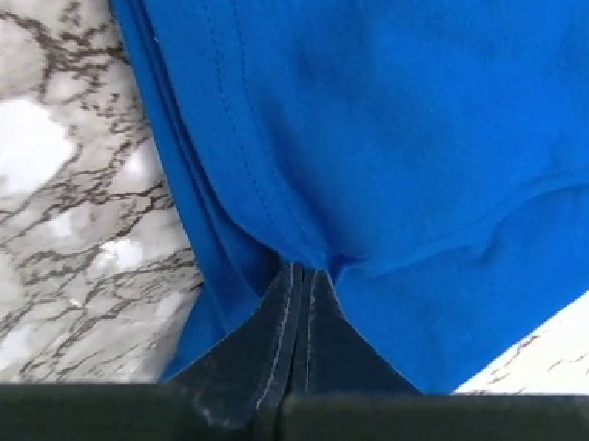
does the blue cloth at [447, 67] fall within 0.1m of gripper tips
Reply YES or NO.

YES

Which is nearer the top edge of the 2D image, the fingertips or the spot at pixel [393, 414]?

the fingertips

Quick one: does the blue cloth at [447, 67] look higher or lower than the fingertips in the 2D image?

higher

